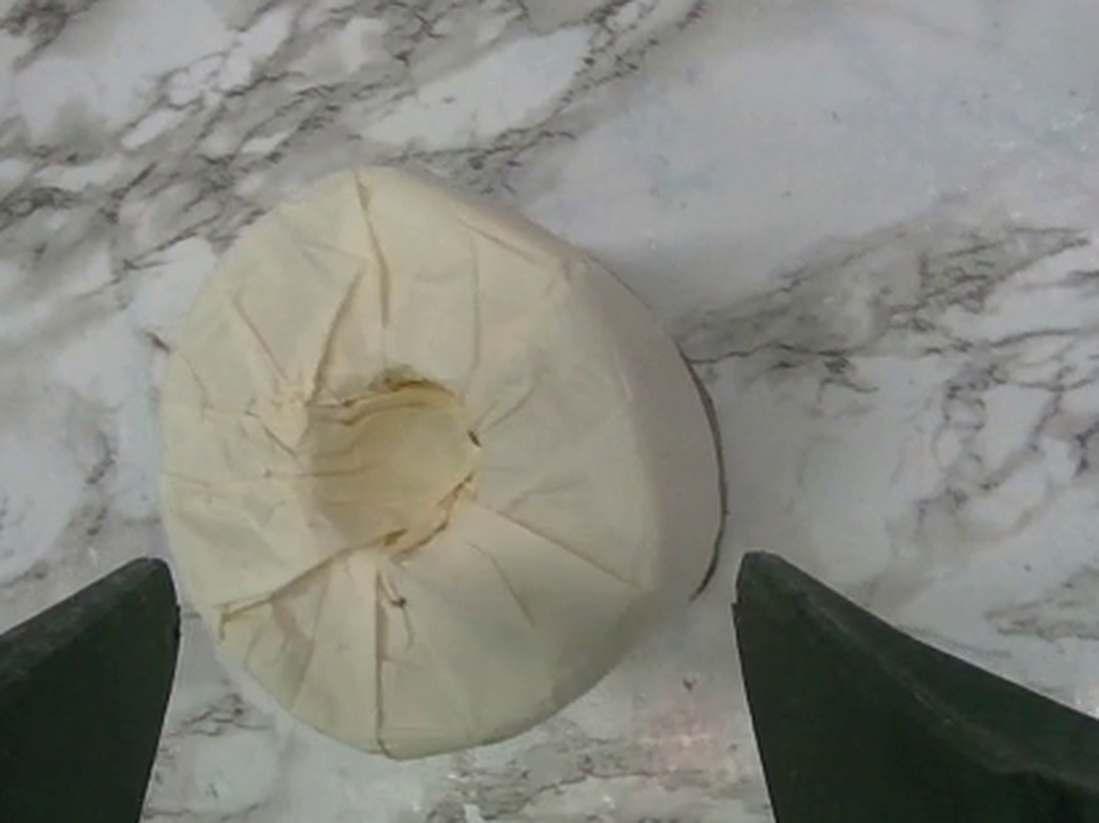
| width (the white roll at (425,546)) | 0.114m |
| depth to the marble at (930,104) | 0.273m |
| Distance (the marble at (930,104), the white roll at (425,546)) | 0.182m |
